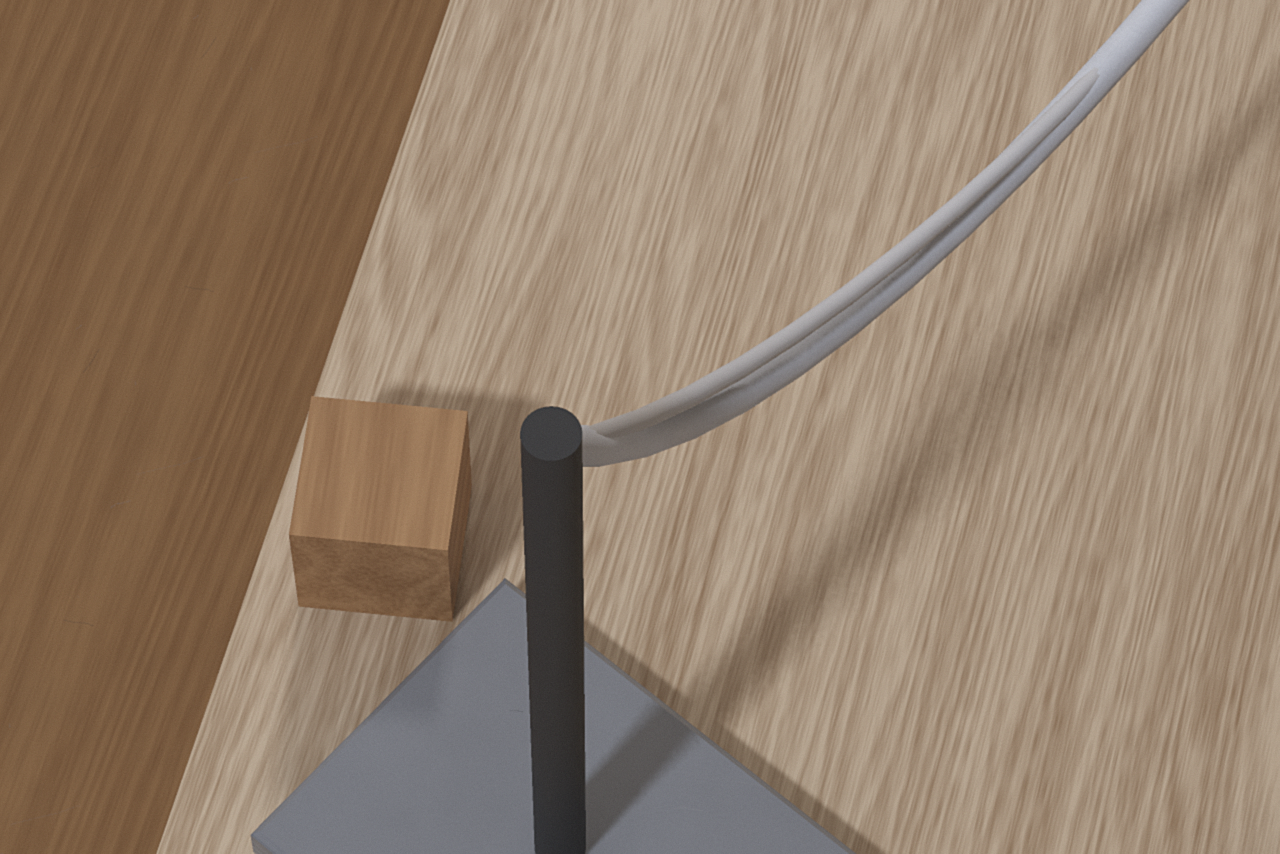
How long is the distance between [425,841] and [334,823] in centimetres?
2.4

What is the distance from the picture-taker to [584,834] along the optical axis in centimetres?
109.5

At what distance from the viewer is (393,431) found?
1135 millimetres

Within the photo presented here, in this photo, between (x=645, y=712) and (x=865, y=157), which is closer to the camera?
(x=645, y=712)

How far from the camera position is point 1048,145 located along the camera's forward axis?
106.3 cm

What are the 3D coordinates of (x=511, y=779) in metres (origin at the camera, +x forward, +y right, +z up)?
(1.116, -0.033, -0.090)

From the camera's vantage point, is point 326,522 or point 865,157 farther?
point 865,157

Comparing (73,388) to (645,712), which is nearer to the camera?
(645,712)

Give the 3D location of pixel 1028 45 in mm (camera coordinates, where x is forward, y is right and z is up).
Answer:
(1245, 111, 109)

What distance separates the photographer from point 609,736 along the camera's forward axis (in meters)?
1.122

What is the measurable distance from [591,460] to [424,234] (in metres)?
0.290

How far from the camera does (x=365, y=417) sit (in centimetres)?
113.7

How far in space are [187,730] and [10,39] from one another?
0.401m

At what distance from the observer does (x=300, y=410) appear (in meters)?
2.110

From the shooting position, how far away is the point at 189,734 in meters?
2.026

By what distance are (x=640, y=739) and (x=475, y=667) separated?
1.87 inches

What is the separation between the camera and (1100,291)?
1.206m
